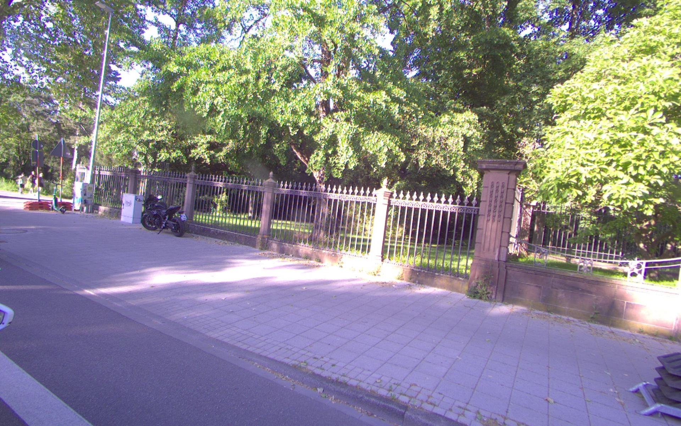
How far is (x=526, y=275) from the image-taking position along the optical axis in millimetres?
6781

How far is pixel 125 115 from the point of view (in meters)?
17.4

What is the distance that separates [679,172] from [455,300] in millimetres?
3731

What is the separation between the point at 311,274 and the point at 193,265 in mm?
2563

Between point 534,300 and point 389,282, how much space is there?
9.32 ft

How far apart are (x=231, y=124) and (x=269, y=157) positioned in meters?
17.4

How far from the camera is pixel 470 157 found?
12.9m

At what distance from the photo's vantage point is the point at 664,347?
516cm

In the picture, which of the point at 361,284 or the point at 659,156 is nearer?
the point at 659,156

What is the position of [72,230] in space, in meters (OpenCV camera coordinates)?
(-7.96, 0.24, 10.34)

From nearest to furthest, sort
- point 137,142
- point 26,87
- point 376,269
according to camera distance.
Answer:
1. point 376,269
2. point 137,142
3. point 26,87

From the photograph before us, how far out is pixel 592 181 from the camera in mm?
5144

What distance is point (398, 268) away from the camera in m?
8.13

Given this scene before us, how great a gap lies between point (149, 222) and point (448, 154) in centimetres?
962

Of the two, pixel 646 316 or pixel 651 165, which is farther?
pixel 646 316

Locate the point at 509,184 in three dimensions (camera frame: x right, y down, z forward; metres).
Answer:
(3.31, -0.73, 6.90)

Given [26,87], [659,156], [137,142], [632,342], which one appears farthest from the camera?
[26,87]

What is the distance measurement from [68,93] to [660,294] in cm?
3279

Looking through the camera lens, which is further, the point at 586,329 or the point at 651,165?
the point at 586,329

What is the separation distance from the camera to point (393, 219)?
8.39 metres

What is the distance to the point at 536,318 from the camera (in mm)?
6048

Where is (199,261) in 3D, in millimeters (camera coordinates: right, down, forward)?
(-3265, 851, 8003)

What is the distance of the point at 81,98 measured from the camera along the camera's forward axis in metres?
21.3
